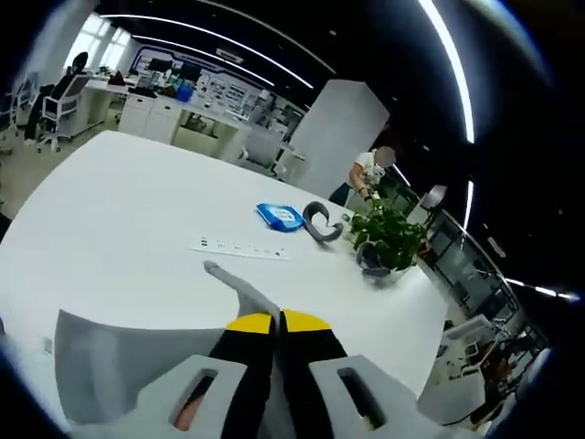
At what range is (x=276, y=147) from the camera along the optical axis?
8.681ft

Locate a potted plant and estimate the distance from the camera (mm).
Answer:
[388, 240], 729 mm

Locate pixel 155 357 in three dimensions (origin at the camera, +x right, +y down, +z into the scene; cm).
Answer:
(-16.9, 17.6, 16.4)

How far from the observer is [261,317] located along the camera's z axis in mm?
94

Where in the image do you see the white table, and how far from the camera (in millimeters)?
(137, 210), 345 millimeters

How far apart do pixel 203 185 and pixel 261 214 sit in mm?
225

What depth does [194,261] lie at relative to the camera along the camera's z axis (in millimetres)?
346

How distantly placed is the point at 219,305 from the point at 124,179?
425 mm

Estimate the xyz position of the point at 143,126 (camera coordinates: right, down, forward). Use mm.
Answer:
(-1758, -1192, 1717)

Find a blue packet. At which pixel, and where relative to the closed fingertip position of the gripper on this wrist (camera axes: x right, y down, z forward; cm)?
(281,216), offset (-1.1, -7.1, 54.0)

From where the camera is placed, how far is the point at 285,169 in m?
3.402

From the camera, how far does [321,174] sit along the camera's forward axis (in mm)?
3172

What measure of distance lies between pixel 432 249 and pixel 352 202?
6.271 metres

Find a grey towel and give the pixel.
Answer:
(137, 366)

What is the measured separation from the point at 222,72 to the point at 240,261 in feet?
21.342

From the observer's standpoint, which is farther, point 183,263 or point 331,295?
point 331,295

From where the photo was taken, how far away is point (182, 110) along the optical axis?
187.9 cm

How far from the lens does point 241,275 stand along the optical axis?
38.8cm

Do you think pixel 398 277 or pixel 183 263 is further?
pixel 398 277

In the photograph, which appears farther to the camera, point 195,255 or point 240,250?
point 240,250

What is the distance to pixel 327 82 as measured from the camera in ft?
11.549

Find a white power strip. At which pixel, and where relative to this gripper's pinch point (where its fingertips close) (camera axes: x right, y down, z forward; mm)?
(239, 248), offset (-106, 12, 332)
